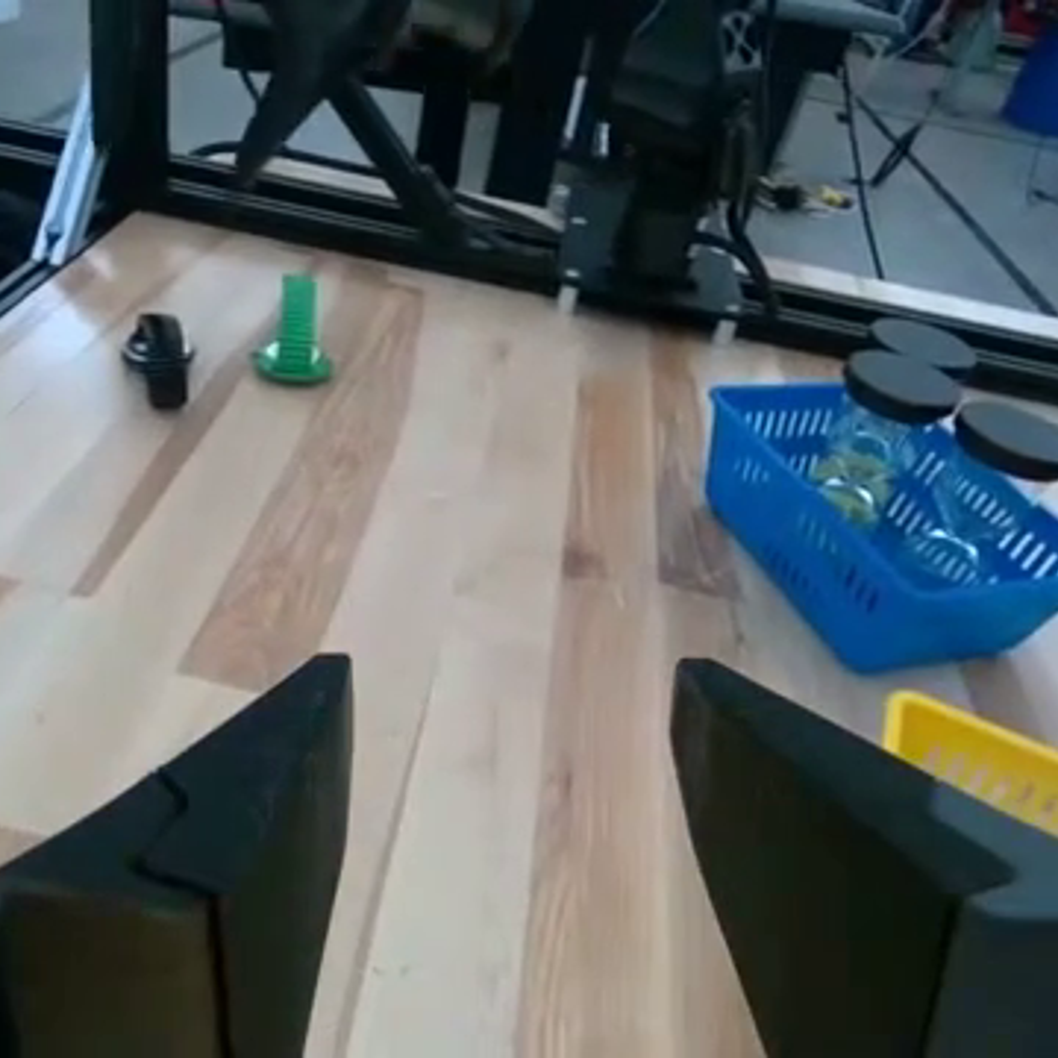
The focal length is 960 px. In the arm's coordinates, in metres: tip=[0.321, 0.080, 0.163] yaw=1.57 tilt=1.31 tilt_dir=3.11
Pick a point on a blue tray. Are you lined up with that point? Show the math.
Blue tray: at (906, 506)
Spot straight below the gripper: below the image
Offset right in the image ≈ 0.227 m
Offset up in the image ≈ 0.281 m
Image right, in the arm's axes = (cos(yaw), sin(yaw)) = (cos(1.57), sin(1.57)) = (0.001, 1.000)
Image up, in the arm's axes = (-sin(yaw), cos(yaw)) = (-1.000, 0.001)
Move = offset right * image right + offset up * image up = 0.227 * (0.001, 1.000) + 0.281 * (-1.000, 0.001) = (-0.281, 0.227) m
New position = tip + move = (0.321, 0.080) + (-0.281, 0.227) = (0.040, 0.307) m
Distance to move = sqrt((-0.281)^2 + 0.227^2) = 0.361 m
Lined up (within 0.02 m)? 0.361 >= 0.02, so no
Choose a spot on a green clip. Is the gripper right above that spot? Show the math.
Green clip: at (292, 336)
Spot straight below the gripper: below the image
Offset right in the image ≈ -0.062 m
Offset up in the image ≈ 0.398 m
Image right, in the arm's axes = (cos(yaw), sin(yaw)) = (cos(1.57), sin(1.57)) = (0.001, 1.000)
Image up, in the arm's axes = (-sin(yaw), cos(yaw)) = (-1.000, 0.001)
Move = offset right * image right + offset up * image up = -0.062 * (0.001, 1.000) + 0.398 * (-1.000, 0.001) = (-0.398, -0.062) m
New position = tip + move = (0.321, 0.080) + (-0.398, -0.062) = (-0.077, 0.018) m
Distance to move = sqrt((-0.398)^2 + (-0.062)^2) = 0.403 m
Lined up (within 0.02 m)? 0.403 >= 0.02, so no
